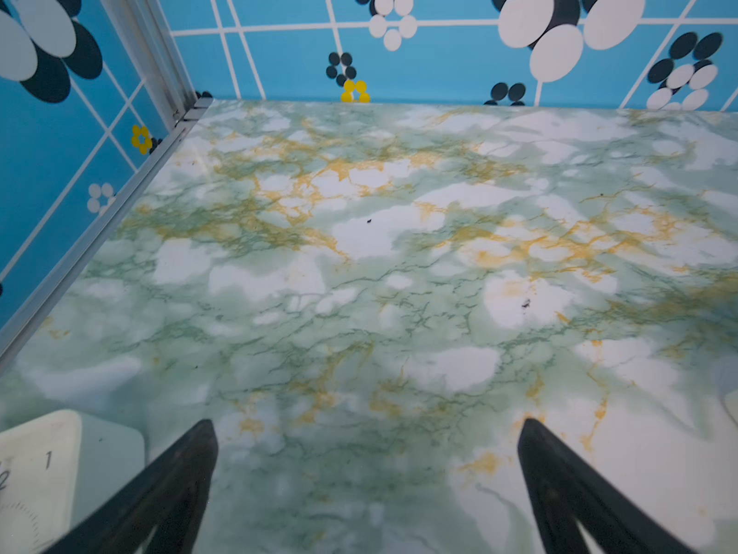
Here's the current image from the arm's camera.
Operator: What margin of depth does point (61, 129) have over point (184, 285)?
[a] 2.3 inches
[b] 1.5 inches
[c] 1.0 inches
Robot: [a]
Operator: Point (194, 509) and point (310, 34): which one is nearer to the camera?
[a] point (194, 509)
[b] point (310, 34)
Robot: [a]
Operator: Tell me: point (479, 373) or point (298, 143), which is nearer the camera?
[a] point (479, 373)
[b] point (298, 143)
Robot: [a]
Operator: How far is it from point (26, 222) over to point (298, 143)?
[a] 15.4 inches
[b] 9.7 inches
[c] 24.2 inches
Robot: [b]
Operator: Tell me the distance from the viewpoint to point (26, 222).
[a] 10.3 inches
[b] 5.3 inches
[c] 20.2 inches
[d] 39.7 inches
Robot: [a]
Operator: Tell me how far it is between point (194, 509) and point (61, 129).
[a] 14.3 inches
[b] 20.5 inches
Robot: [a]
